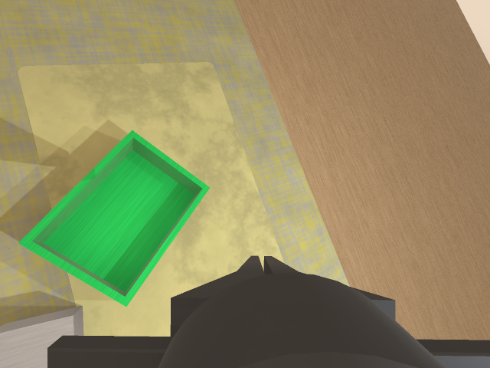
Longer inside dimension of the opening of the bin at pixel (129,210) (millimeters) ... 142
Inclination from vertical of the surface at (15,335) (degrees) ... 90
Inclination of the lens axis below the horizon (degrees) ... 61
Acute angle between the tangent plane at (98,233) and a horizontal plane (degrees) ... 0
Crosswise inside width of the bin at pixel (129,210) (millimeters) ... 101
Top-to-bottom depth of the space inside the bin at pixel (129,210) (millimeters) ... 39
